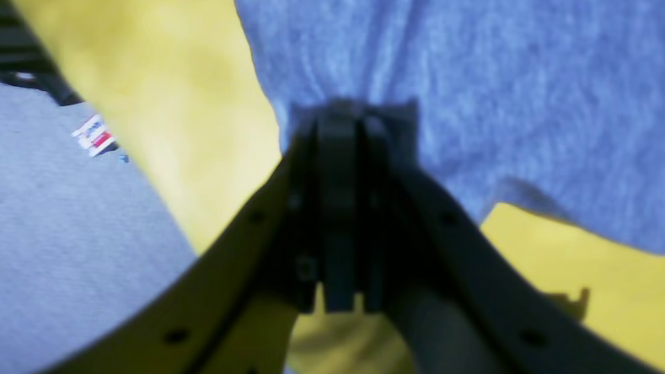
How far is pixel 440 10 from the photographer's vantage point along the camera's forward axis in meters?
0.13

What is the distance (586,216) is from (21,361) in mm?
1417

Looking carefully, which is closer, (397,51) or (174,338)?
(174,338)

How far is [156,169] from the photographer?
0.17m

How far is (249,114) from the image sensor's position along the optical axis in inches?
6.52

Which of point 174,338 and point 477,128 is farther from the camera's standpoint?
point 477,128

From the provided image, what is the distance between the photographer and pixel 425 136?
13.6 cm

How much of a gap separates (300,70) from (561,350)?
0.10m

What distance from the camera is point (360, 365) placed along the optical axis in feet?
0.62

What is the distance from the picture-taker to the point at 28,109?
0.97 meters

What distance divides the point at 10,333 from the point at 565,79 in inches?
54.77

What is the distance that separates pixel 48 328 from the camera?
114.8 centimetres

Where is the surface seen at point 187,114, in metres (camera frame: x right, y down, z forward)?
(-0.052, -0.026, 0.168)

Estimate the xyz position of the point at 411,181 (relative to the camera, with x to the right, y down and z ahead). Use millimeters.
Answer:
(16, -1, 94)

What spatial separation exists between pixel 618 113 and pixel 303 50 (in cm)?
9.7

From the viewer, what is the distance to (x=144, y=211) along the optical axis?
1032 mm

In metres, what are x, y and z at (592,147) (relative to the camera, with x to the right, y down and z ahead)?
(0.080, -0.012, 0.139)

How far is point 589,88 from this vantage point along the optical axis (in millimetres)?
135

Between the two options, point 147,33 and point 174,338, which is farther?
point 147,33

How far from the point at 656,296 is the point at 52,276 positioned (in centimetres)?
121.4
